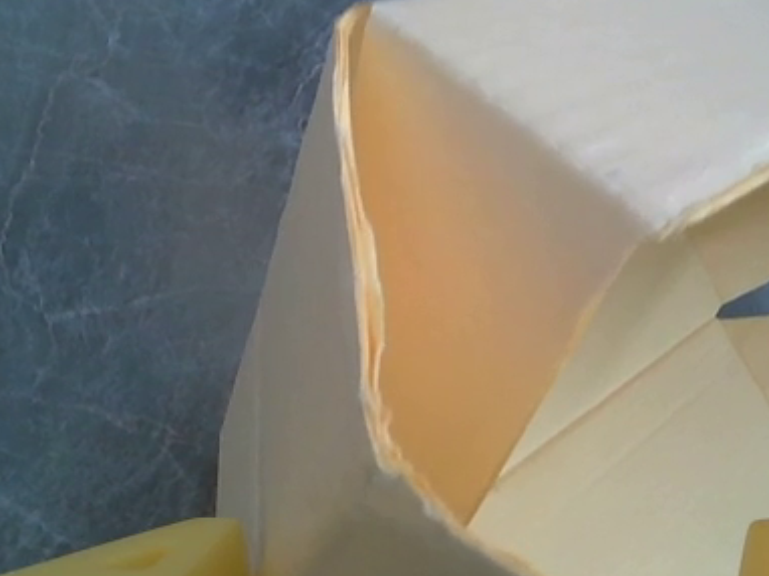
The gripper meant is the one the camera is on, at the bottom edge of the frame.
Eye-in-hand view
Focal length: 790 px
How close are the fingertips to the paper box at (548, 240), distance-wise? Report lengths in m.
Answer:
0.041 metres
